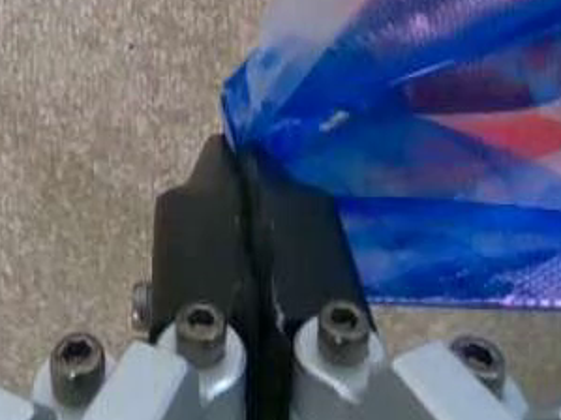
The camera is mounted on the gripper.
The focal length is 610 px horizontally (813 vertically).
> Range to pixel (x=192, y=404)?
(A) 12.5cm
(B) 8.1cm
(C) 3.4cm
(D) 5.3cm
(B)
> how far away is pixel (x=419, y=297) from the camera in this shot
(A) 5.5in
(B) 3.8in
(A)
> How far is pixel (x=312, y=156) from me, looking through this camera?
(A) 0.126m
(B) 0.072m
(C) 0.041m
(A)
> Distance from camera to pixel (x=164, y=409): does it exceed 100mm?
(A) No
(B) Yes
(A)
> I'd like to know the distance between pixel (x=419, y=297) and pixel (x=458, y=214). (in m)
0.016m
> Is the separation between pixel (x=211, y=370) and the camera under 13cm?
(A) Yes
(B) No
(A)
